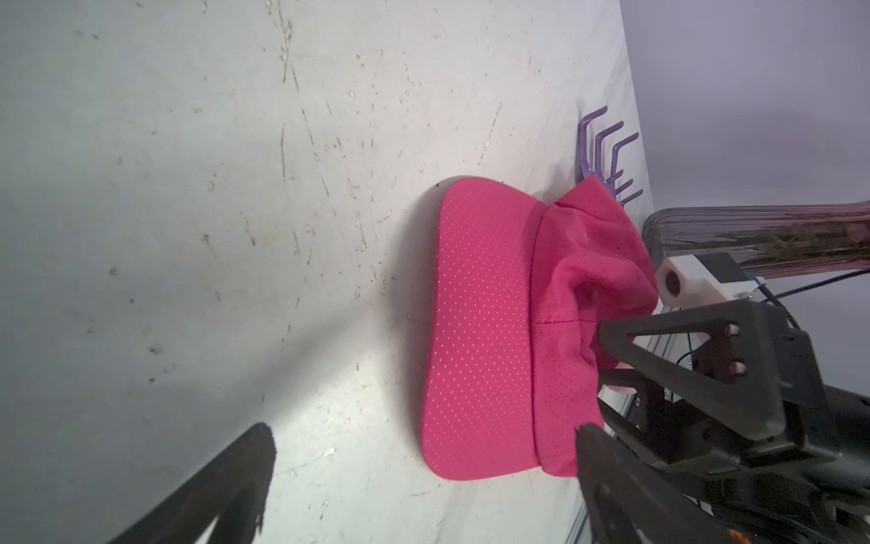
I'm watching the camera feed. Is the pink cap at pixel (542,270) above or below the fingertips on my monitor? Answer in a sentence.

In the picture, the pink cap at pixel (542,270) is above the fingertips.

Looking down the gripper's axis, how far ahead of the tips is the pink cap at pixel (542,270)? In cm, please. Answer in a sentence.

Ignoring sideways offset, the pink cap at pixel (542,270) is ahead of the fingertips along the tool axis by 10.1 cm.

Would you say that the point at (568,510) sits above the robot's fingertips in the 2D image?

No.

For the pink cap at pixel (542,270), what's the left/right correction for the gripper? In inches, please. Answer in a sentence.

The lateral move that lines the hand up with the pink cap at pixel (542,270) is 2.7 in right.

